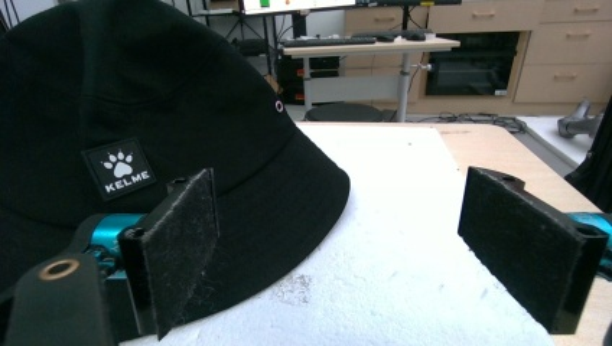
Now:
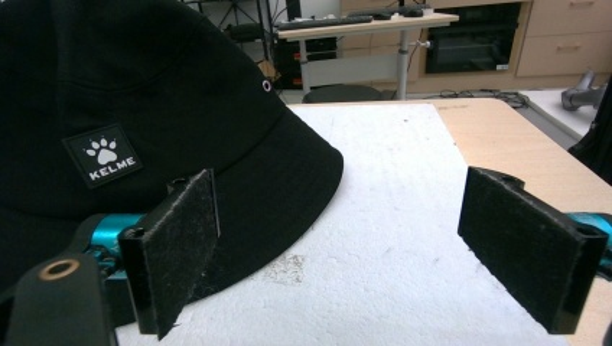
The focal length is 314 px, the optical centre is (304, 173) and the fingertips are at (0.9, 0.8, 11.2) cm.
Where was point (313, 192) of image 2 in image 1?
[321, 212]
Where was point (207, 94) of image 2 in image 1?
[221, 111]
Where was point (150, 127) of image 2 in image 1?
[165, 142]
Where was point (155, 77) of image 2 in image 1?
[172, 93]
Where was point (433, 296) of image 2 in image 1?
[439, 322]
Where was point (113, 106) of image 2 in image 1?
[131, 120]
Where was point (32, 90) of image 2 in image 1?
[53, 100]
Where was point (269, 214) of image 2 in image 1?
[277, 232]
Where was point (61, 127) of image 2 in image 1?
[81, 140]
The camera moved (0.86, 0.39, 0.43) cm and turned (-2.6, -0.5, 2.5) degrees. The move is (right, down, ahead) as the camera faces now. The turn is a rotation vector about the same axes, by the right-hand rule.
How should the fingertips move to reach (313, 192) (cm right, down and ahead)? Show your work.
Same point in image 1: (321, 212)
Lens distortion: small
Corrected for the turn = (321, 212) rotated by (2.6, 0.5, -2.5) degrees = (325, 197)
Parallax in x = 325 - 313 = 12 px
Pixels from centre = 325 - 304 = 21 px
Depth = (focal length * move right - pixels from centre * move ahead) / parallax = (314 * 0.86 - 21 * 0.43) / 12 = (270.04 - 9.03) / 12 = 261.01 / 12 = 21.8 cm
Right of the camera = (x - centre x) * depth / focal length = (313 - 304) * 21.8 / 314 = 0.6 cm
Down from the camera = (y - centre y) * depth / focal length = (192 - 173) * 21.8 / 314 = 1.3 cm
From the fingertips = (right, down, depth) - fingertips = (0.6, 1.3, 21.8) - (0.9, 0.8, 11.2) = (-0.3, 0.5, 10.6) cm
Would closing now pinch that exact spot? no
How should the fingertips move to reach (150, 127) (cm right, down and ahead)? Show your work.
Same point in image 1: (165, 142)
Lens distortion: small
Corrected for the turn = (165, 142) rotated by (2.6, 0.5, -2.5) degrees = (166, 134)
Parallax in x = 166 - 150 = 16 px
Pixels from centre = 166 - 304 = -138 px
Depth = (focal length * move right - pixels from centre * move ahead) / parallax = (314 * 0.86 - (-138) * 0.43) / 16 = (270.04 - (-59.34)) / 16 = 329.38 / 16 = 20.6 cm
Right of the camera = (x - centre x) * depth / focal length = (150 - 304) * 20.6 / 314 = -10.1 cm
Down from the camera = (y - centre y) * depth / focal length = (127 - 173) * 20.6 / 314 = -3.0 cm
From the fingertips = (right, down, depth) - fingertips = (-10.1, -3.0, 20.6) - (0.9, 0.8, 11.2) = (-11.0, -3.8, 9.4) cm
Would closing now pinch that exact spot? no
